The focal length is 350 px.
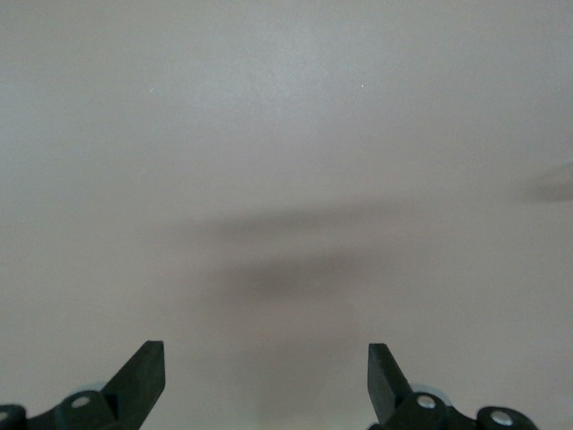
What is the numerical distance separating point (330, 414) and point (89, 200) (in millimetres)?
505

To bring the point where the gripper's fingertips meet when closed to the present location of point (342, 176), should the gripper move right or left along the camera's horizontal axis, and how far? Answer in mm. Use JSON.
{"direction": "right", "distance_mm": 83}

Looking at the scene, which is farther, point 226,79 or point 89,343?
point 89,343

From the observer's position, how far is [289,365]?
0.551m

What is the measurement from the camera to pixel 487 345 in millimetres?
544

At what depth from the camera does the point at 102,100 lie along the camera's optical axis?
449 millimetres

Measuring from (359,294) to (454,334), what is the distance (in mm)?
168

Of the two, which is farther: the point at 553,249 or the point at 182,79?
the point at 553,249

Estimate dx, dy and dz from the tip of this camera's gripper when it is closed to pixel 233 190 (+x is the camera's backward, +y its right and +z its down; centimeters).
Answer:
(-31.5, -6.7, -10.2)

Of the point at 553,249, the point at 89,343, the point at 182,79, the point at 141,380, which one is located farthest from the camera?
the point at 89,343

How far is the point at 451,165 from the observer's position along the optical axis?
473mm

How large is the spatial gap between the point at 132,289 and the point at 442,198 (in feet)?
1.541

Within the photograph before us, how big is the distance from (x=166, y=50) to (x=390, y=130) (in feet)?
1.006

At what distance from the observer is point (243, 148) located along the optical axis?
466mm

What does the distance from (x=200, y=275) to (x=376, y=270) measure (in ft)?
0.849

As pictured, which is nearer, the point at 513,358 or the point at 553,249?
the point at 553,249

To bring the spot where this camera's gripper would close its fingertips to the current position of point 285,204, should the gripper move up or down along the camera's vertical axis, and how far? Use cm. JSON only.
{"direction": "up", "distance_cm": 8.2}

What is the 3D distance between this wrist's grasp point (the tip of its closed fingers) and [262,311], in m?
0.372

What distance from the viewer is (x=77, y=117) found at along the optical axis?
454mm

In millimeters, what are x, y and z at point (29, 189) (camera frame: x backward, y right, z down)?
(-477, -361, -41)

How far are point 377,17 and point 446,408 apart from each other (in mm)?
451

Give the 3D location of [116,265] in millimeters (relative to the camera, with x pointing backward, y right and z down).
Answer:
(-507, -253, 69)

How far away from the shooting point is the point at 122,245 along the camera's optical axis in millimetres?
499

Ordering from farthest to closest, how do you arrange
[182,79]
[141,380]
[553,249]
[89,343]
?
[89,343], [553,249], [182,79], [141,380]

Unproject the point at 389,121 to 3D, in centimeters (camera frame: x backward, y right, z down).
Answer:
(-45.8, 13.2, -12.9)

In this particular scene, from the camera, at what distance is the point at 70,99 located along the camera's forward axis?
17.64 inches

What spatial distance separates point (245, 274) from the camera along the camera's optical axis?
0.512 metres
